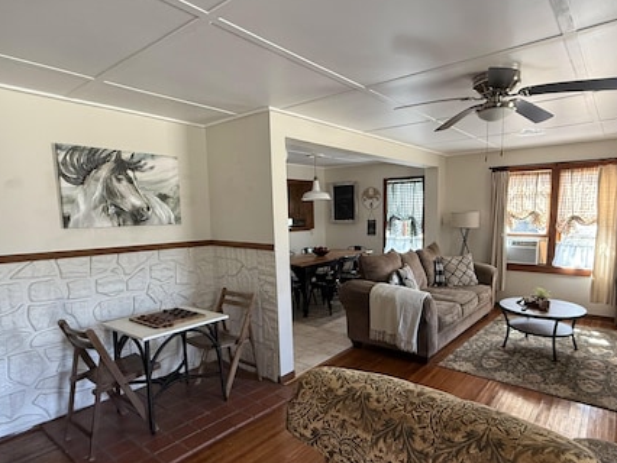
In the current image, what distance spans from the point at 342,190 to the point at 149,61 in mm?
5565

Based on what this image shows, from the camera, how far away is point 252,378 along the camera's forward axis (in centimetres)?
338

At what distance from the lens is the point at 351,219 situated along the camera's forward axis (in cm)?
742

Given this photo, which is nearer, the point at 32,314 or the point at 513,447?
the point at 513,447

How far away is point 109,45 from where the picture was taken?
1990mm

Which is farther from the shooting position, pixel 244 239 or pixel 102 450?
pixel 244 239

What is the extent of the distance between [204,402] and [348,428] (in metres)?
2.21

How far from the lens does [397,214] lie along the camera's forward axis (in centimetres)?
680

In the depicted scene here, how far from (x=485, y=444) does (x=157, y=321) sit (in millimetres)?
2510

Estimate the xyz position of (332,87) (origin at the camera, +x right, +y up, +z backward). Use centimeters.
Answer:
(18, 97, -258)

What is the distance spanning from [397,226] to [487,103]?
4573 mm

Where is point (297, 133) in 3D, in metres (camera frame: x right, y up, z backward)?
(-0.08, 0.85, -3.34)

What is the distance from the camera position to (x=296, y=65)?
7.21 ft

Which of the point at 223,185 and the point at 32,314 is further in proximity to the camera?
the point at 223,185

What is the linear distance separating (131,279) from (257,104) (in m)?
1.80

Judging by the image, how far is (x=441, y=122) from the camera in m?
3.61

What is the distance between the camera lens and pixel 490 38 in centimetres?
180

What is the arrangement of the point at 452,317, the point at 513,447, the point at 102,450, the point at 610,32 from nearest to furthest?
the point at 513,447, the point at 610,32, the point at 102,450, the point at 452,317

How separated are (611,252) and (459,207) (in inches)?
82.0

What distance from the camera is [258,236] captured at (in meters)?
3.29

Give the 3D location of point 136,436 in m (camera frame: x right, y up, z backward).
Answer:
(-1.16, -1.42, -2.54)

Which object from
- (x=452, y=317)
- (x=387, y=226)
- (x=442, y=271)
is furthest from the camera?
(x=387, y=226)

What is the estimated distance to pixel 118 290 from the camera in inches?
125
